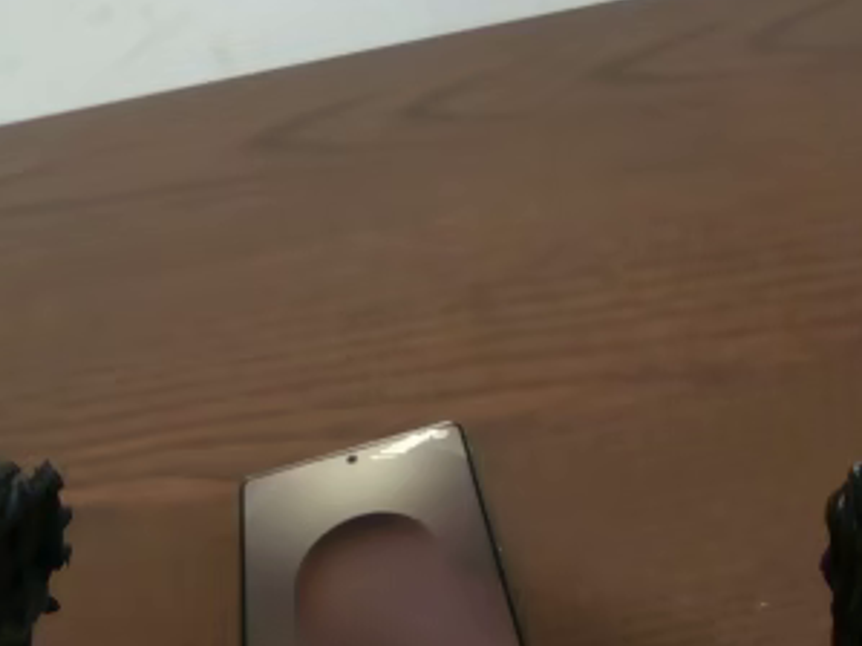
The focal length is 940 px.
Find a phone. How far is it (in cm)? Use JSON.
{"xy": [376, 612], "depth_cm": 27.0}
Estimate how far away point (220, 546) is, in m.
0.297
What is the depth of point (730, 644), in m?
0.246
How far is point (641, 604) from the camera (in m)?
0.260
